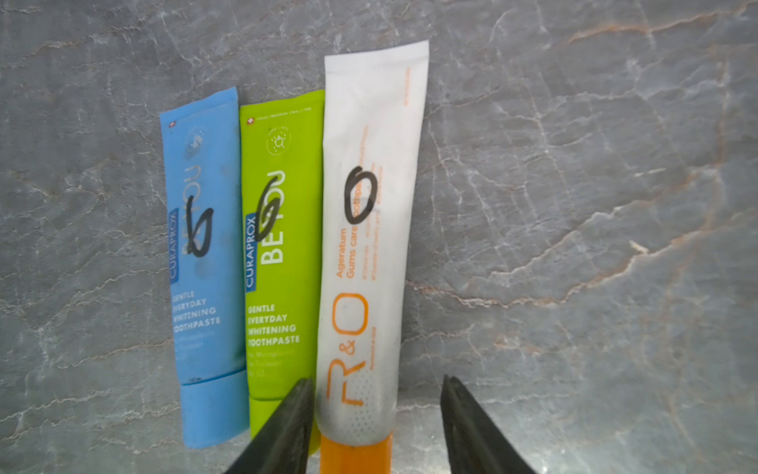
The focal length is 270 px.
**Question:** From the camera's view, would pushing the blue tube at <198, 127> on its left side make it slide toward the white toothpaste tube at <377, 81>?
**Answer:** Yes.

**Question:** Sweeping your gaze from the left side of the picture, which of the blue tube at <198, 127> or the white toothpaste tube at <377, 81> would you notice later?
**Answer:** The white toothpaste tube.

